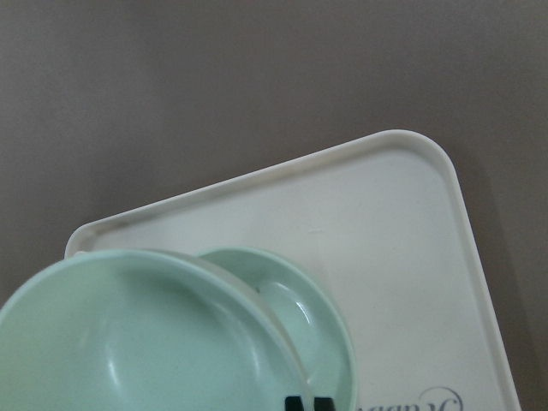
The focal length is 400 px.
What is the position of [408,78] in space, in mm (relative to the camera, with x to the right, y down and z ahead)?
(79, -75, 235)

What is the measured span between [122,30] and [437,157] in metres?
0.25

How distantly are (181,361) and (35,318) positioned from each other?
0.234 ft

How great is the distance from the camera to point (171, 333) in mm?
196

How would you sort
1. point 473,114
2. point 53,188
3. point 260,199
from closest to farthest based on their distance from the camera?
point 473,114 < point 260,199 < point 53,188

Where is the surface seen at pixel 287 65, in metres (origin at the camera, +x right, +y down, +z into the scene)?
(0.008, -0.092, 0.261)

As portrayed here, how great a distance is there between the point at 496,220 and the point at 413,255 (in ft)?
0.16

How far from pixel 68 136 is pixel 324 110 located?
0.22m

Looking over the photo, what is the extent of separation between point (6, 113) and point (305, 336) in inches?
12.94

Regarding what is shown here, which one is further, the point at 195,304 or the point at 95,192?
the point at 95,192

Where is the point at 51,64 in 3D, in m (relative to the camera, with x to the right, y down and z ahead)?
(-0.190, -0.119, 0.335)

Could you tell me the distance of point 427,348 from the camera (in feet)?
0.78

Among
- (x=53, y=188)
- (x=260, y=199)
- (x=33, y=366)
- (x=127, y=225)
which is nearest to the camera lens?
(x=33, y=366)

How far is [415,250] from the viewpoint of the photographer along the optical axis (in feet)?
0.78

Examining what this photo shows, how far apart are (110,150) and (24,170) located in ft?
0.33

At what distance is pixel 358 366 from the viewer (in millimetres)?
253

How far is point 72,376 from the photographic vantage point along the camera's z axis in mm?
191

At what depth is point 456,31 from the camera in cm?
22.5

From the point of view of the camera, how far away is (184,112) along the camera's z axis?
0.29 m

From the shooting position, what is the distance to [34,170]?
34.9 cm

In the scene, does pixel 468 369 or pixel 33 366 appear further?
pixel 468 369

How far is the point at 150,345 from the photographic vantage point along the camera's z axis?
0.642 ft
